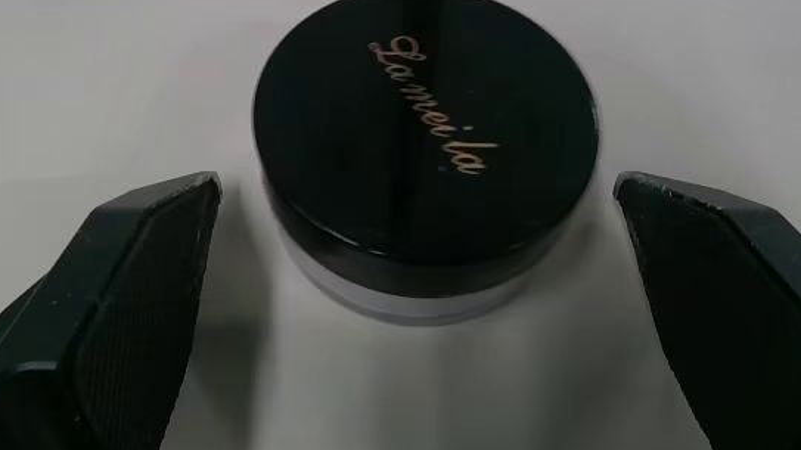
Grasp planning: width of the round black compact at x=424, y=121? Give it in cm. Number only.
Answer:
4.9
Let me know the depth of the round black compact at x=424, y=121. Give it in cm. Number only.
Answer:
8.4
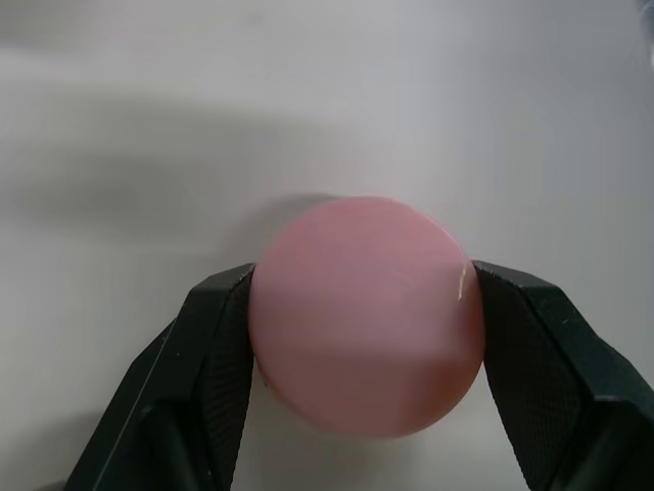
Grasp planning: width of the peach-pink makeup sponge at x=366, y=317? Give it in cm. Number only.
Answer:
5.1
Let me know the depth of the peach-pink makeup sponge at x=366, y=317. Give it in cm. Number only.
Answer:
8.4
